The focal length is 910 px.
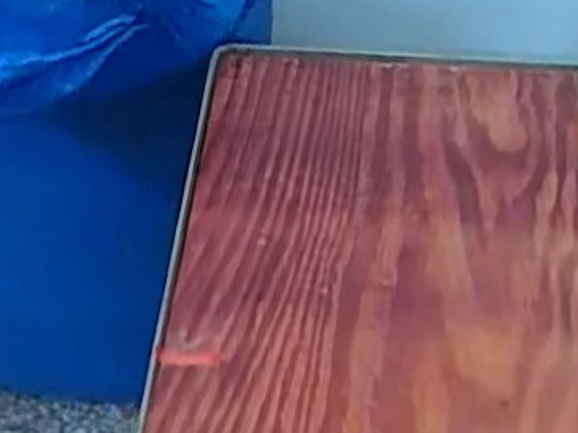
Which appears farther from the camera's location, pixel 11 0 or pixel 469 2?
pixel 469 2

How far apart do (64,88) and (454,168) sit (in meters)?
0.332

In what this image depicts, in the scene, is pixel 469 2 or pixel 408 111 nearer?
pixel 408 111

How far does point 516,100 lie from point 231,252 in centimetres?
28.0

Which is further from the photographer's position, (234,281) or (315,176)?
(315,176)

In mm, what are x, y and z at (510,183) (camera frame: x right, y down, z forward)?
(160, -24, 654)

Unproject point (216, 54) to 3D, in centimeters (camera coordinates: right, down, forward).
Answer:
(-5.9, -13.4, 75.1)

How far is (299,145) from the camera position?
687 mm

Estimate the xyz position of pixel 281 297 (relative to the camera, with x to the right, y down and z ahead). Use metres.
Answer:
(-0.004, 0.051, 0.571)

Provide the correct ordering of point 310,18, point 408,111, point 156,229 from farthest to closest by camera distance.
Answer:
point 310,18
point 156,229
point 408,111

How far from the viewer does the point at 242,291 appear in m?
0.574

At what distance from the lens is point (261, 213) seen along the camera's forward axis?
2.065 ft

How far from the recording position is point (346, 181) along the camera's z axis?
65.2 centimetres

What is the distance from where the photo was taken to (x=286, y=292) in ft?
1.877

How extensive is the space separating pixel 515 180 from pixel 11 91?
43.3 centimetres

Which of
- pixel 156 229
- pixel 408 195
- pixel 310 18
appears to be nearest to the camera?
pixel 408 195

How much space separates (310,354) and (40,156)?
417 mm

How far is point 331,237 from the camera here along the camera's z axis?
1.984 feet

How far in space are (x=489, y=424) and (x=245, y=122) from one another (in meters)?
0.304

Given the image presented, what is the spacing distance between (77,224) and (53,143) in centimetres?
9.0

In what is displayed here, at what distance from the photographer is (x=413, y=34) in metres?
1.098

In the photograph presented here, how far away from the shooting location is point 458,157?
2.196ft

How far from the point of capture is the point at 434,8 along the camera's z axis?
3.365ft
